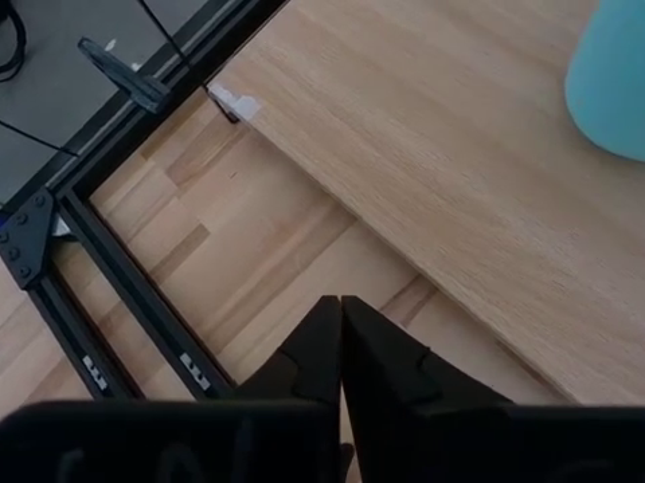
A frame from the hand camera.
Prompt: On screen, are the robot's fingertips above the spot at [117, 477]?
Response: Yes.

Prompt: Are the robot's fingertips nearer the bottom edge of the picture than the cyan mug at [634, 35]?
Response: Yes.

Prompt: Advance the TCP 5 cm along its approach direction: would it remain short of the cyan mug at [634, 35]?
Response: Yes.

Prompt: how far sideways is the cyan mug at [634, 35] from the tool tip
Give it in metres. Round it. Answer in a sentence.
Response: The horizontal offset in the image from the tool tip to the cyan mug at [634, 35] is 0.12 m to the right.

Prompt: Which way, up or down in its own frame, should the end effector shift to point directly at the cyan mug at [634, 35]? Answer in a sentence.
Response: For pointing at the cyan mug at [634, 35], the required vertical shift in the gripper's frame is up.

